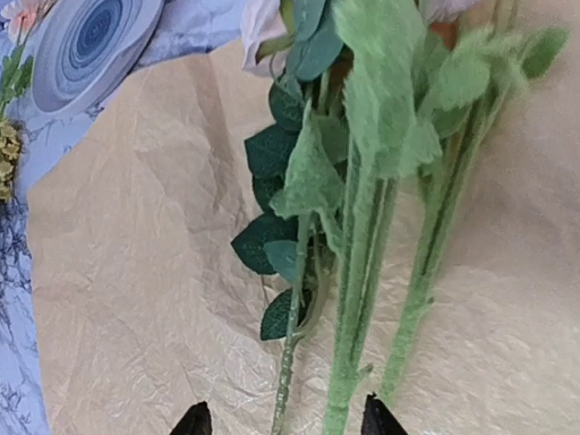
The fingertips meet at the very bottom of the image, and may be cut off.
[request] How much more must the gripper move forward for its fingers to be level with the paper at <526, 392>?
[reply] 0.027 m
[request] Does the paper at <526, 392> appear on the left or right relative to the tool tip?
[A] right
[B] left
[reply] A
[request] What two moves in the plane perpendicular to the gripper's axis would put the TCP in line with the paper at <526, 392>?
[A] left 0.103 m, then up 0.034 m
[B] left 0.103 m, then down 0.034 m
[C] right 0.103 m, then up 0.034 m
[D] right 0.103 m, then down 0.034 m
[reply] D
